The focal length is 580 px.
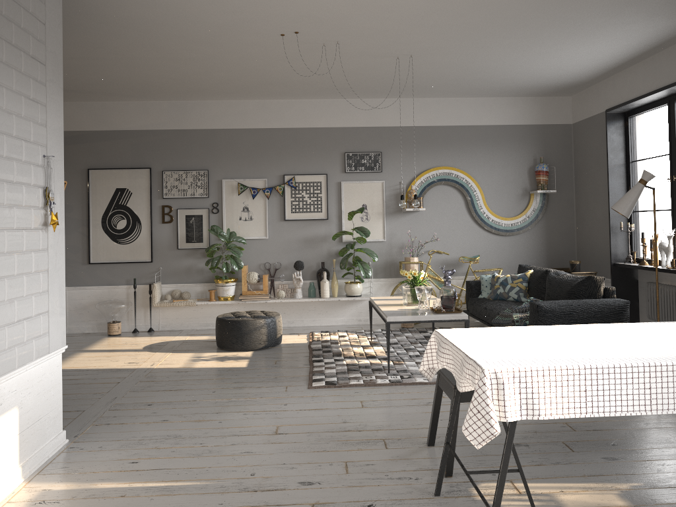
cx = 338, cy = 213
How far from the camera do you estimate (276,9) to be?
4.55m

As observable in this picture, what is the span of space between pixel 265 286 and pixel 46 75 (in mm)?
4436

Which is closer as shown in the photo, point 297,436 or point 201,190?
point 297,436

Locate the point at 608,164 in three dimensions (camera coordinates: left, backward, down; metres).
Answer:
(-3.22, -6.95, -0.58)

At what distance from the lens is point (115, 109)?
7640mm

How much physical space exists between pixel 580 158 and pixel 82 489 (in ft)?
22.6

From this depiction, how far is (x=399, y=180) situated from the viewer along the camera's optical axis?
7.81 meters

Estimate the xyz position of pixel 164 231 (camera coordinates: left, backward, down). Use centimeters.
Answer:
(227, -764, 23)

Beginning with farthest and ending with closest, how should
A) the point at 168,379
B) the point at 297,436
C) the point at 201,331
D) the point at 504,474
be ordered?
the point at 201,331
the point at 168,379
the point at 297,436
the point at 504,474

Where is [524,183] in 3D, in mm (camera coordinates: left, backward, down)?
(-2518, -7887, -401)

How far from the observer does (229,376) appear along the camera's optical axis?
5.13 meters

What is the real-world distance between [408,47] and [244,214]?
324 cm

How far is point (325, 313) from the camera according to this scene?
7.71 metres

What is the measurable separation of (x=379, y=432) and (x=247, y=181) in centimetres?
464

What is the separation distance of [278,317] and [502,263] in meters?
3.24

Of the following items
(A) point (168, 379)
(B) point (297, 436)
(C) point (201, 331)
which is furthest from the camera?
(C) point (201, 331)

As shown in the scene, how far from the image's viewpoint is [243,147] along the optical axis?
7714 mm

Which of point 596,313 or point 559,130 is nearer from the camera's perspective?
point 596,313

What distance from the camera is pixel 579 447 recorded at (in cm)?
335

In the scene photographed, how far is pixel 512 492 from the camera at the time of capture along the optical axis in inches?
110

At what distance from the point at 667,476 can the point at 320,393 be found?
2.41 m

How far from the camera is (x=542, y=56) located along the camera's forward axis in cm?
600
